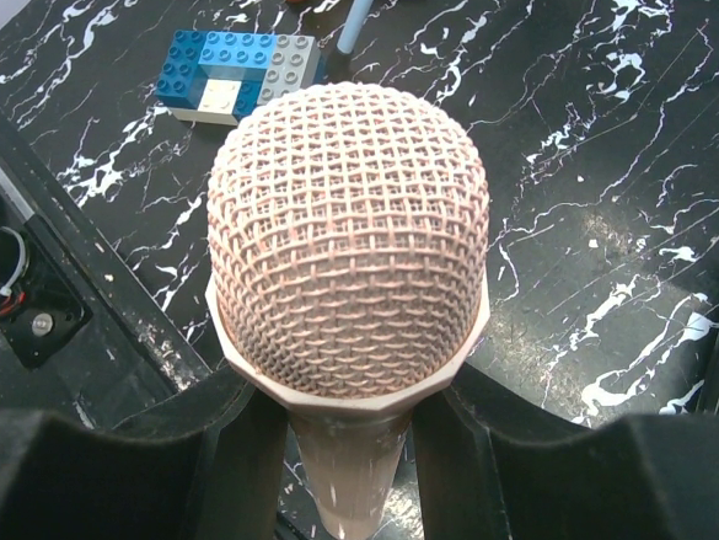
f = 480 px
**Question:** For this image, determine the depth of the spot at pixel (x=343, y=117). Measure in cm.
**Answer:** 7.2 centimetres

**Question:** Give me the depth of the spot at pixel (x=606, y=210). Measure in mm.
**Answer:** 333 millimetres

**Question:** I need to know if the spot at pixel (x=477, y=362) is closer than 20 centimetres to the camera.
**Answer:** nope

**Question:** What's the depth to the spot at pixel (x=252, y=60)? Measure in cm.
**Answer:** 38.3 centimetres

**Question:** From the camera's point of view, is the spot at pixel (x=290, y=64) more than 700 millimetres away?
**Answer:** nope

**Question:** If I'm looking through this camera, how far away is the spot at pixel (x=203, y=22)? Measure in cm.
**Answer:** 45.8 centimetres

